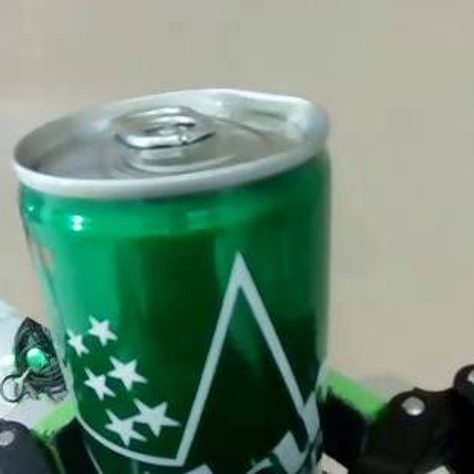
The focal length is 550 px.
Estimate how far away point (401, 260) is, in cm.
31.0
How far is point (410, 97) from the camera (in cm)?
29.5
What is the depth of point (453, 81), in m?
0.275
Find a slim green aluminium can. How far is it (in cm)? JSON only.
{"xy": [176, 210], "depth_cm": 7.5}
